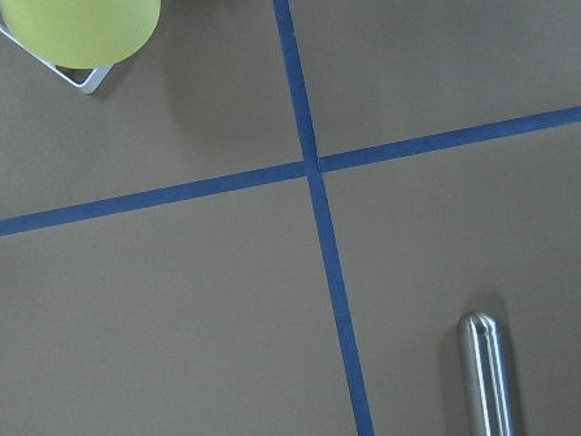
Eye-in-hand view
camera-to-spot at pixel x=101, y=164 distance ... 38.0 centimetres
point-to-point distance the spot at pixel x=205, y=434–the spot at pixel x=361, y=344 ... 10.9 centimetres
depth of the spot at pixel x=361, y=344 ... 36.5 centimetres
the spot at pixel x=411, y=131 depth estimate ... 37.5 centimetres
sensor-to-spot at pixel x=3, y=384 distance ... 37.1 centimetres
distance camera to the spot at pixel x=96, y=87 ... 38.2 centimetres
